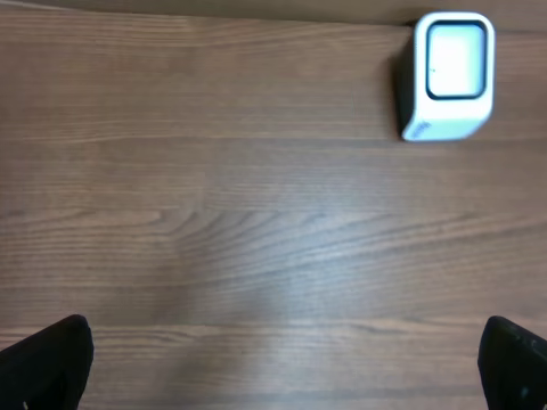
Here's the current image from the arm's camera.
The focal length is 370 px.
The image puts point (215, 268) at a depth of 41 centimeters.
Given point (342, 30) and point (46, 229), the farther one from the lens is point (342, 30).
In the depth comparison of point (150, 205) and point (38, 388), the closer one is point (38, 388).
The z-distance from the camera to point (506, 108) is 47 centimeters.
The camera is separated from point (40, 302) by 39 centimeters.
